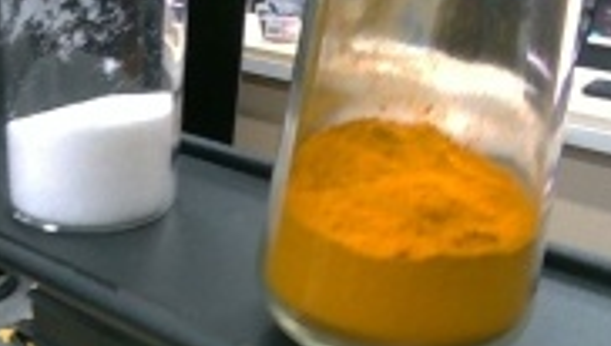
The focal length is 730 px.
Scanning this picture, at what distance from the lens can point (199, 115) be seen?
1.214 m

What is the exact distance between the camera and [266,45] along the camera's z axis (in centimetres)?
175.0

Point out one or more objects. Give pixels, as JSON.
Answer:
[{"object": "orange jar", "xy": [417, 149]}, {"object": "white jar", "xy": [92, 65]}]

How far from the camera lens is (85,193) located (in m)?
0.230

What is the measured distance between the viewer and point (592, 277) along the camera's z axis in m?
0.253

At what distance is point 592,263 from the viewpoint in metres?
0.253

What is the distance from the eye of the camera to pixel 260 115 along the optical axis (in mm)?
1712

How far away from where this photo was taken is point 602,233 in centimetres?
159.3
